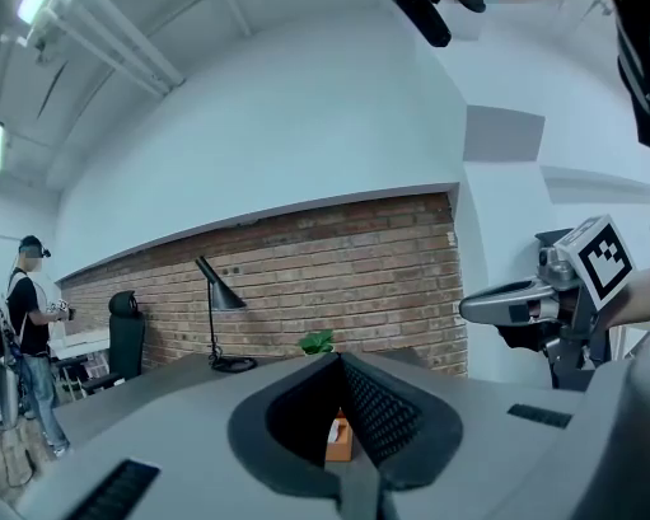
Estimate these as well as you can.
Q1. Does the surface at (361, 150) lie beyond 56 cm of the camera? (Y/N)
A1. Y

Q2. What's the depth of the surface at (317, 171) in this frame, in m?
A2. Maybe 0.760 m.

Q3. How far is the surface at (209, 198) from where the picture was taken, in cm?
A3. It's roughly 87.0 cm from the lens.

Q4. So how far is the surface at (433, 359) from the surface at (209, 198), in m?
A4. My estimate is 1.324 m.

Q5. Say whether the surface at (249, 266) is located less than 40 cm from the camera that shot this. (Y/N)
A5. N

